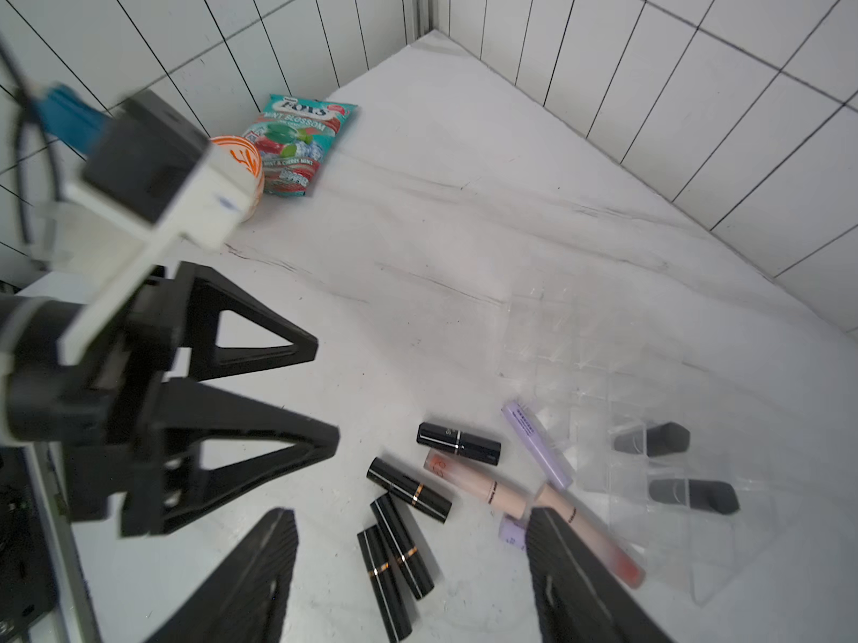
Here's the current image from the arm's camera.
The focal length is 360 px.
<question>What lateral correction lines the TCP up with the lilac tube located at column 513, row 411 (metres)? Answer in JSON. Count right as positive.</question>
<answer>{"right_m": 0.094}</answer>
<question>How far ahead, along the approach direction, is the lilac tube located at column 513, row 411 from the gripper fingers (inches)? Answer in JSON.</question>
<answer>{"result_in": 8.1}</answer>
